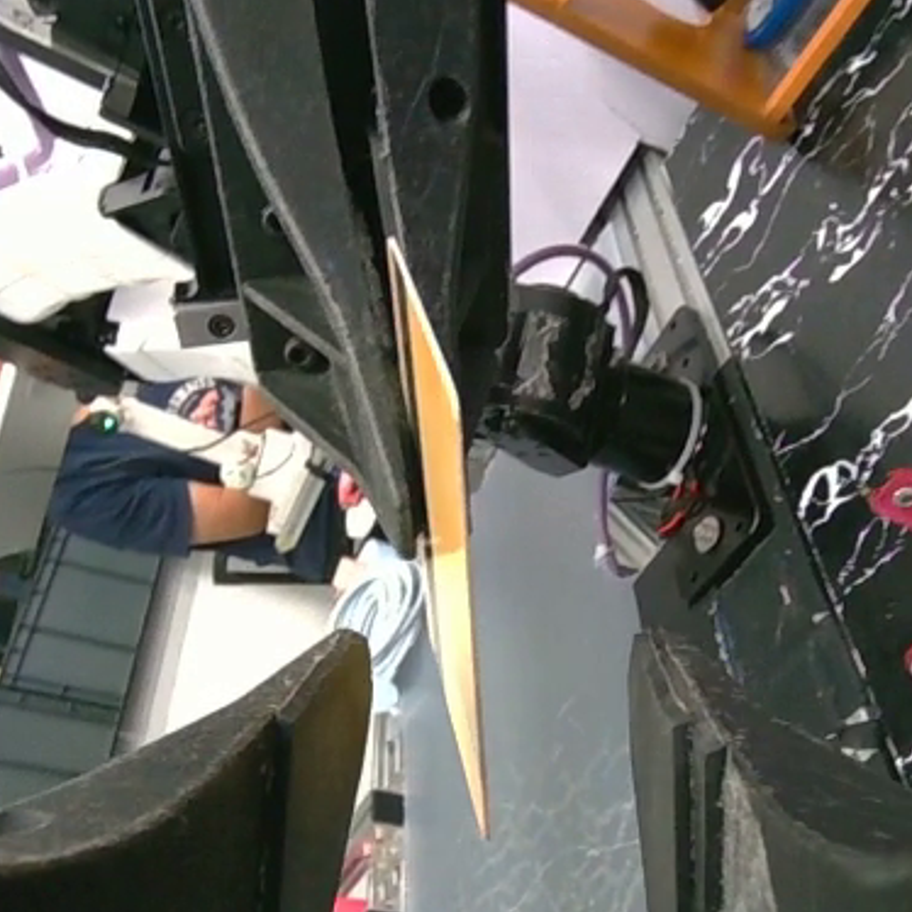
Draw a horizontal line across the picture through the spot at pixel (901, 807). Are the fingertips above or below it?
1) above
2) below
1
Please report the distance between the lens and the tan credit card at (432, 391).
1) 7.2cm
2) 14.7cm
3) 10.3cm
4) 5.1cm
2
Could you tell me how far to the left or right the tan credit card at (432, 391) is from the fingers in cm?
0.9cm left.
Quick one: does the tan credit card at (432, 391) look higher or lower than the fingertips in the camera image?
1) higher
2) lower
1
